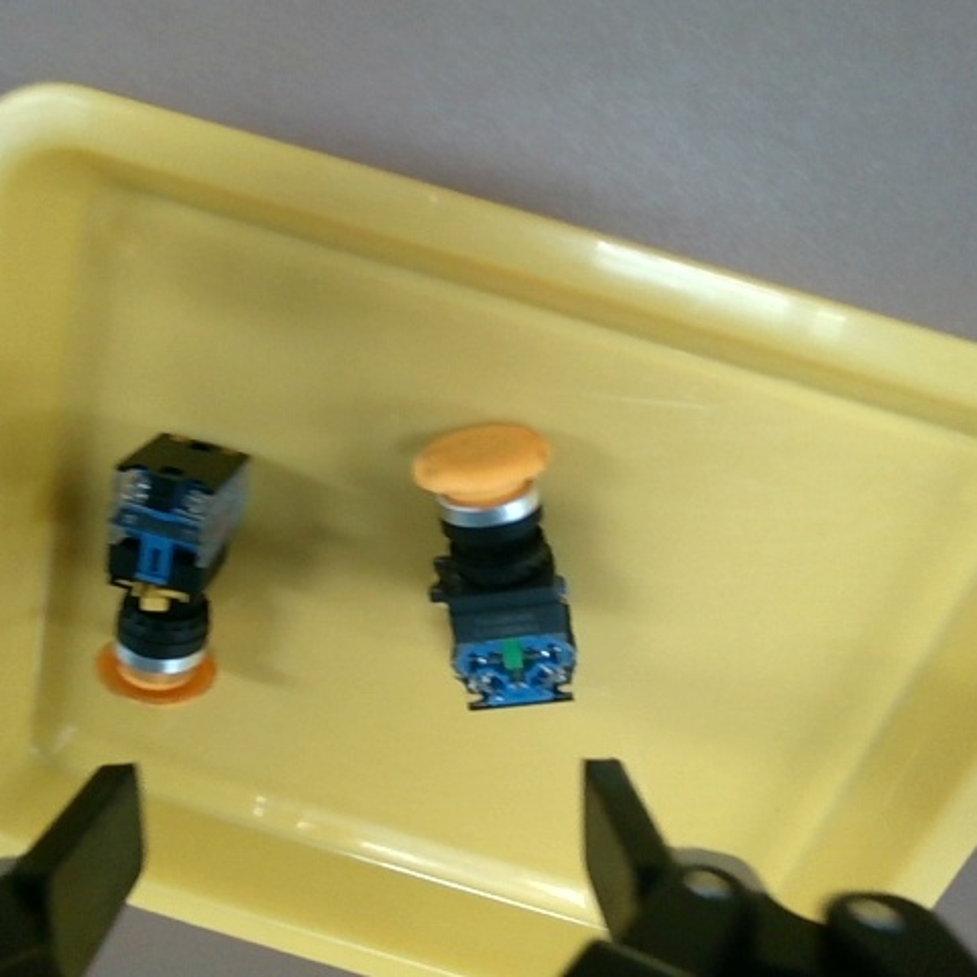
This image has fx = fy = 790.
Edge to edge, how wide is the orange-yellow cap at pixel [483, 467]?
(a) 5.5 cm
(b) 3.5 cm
b
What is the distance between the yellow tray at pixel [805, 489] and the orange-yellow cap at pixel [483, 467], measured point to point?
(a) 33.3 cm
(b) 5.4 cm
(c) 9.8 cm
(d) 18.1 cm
c
